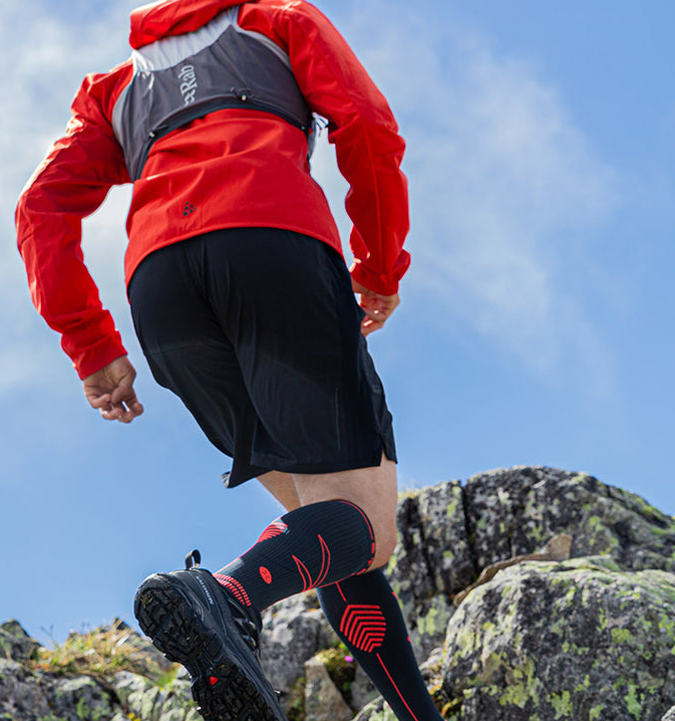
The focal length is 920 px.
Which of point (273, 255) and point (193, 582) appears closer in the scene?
point (193, 582)

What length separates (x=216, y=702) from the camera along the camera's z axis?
2543 mm

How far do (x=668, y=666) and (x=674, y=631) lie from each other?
0.58 ft

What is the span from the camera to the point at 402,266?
3.96 metres

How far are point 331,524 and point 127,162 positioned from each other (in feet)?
6.33

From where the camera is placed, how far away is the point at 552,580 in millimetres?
4641

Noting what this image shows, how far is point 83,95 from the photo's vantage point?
423cm

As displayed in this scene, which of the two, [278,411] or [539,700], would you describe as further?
[539,700]

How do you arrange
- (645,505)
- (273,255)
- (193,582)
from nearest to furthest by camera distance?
(193,582) < (273,255) < (645,505)

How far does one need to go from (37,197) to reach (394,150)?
156 centimetres

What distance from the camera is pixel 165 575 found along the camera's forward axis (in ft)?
8.28

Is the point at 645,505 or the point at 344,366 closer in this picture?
the point at 344,366

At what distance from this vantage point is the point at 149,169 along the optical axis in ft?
11.8

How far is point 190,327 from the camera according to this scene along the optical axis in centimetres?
347

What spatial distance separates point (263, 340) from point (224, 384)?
1.43 ft

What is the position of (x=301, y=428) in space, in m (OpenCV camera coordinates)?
(-0.13, 0.24, 3.22)

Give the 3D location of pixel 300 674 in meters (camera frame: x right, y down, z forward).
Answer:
(-0.26, 2.24, 6.40)

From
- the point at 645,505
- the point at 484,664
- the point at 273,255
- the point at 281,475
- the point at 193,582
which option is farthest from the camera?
the point at 645,505

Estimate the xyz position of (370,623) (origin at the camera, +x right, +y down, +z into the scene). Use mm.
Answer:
(133, 1052, 3611)

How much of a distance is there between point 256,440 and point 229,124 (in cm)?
120

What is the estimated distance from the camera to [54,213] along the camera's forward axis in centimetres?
399

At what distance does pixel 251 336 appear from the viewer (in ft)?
10.8

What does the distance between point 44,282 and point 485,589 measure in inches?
109
